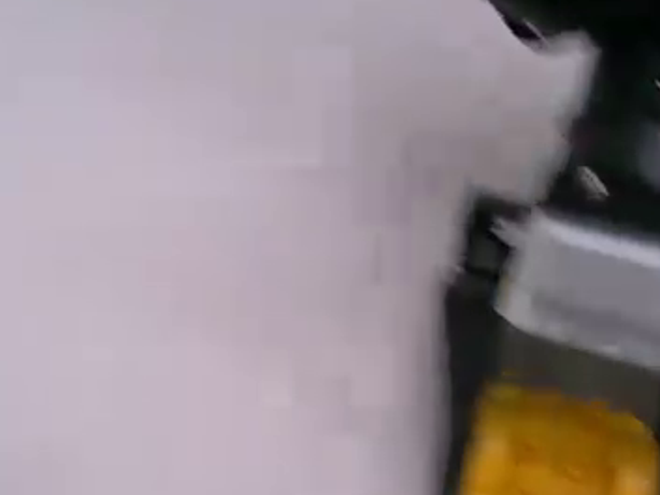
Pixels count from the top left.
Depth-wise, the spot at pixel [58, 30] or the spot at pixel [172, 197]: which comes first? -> The spot at pixel [172, 197]
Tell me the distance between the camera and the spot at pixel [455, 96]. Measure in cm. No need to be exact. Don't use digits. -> Thirty-four centimetres
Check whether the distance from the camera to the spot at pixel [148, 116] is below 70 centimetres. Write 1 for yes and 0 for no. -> 1
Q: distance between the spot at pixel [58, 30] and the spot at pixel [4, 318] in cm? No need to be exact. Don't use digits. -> Seventeen centimetres
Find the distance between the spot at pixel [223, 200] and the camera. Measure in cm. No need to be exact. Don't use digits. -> Thirty-two centimetres
